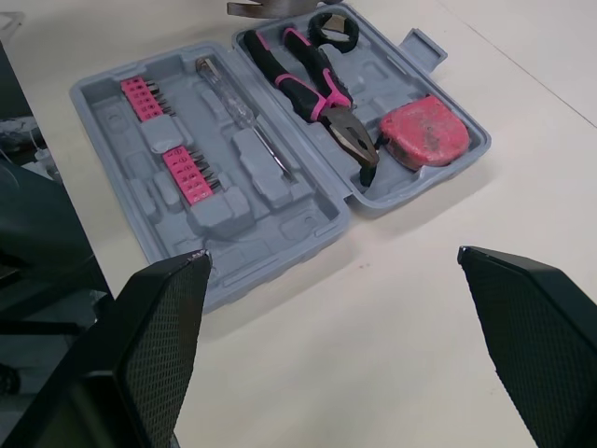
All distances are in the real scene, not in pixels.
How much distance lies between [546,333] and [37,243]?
1.376 ft

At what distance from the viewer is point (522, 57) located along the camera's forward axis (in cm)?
35.5

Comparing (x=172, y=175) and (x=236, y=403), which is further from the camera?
(x=172, y=175)

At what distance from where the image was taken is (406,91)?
29.4 cm

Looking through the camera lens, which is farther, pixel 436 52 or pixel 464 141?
pixel 436 52

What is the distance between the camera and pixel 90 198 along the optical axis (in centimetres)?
24.6

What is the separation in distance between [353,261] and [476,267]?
0.145m

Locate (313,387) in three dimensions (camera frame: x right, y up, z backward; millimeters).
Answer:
(8, -87, -198)

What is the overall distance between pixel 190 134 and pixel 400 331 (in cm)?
19.5

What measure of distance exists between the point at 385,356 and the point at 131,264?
0.528 feet

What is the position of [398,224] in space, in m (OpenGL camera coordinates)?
(0.068, 0.002, -0.250)

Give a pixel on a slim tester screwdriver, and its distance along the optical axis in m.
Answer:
(233, 98), 0.281 m

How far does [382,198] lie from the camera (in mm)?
244

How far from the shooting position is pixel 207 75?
29.4 centimetres

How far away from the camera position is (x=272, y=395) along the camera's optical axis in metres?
0.195

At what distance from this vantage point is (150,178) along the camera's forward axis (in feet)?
0.806

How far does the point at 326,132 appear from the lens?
0.882ft

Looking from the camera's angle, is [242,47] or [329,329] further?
[242,47]
